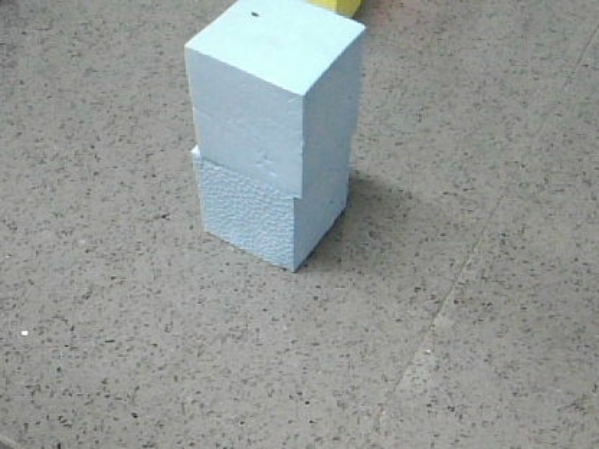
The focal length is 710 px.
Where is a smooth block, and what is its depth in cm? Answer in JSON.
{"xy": [274, 68], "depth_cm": 30.0}
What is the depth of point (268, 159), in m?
0.331
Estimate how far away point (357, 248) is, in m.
0.404
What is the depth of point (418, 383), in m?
0.355
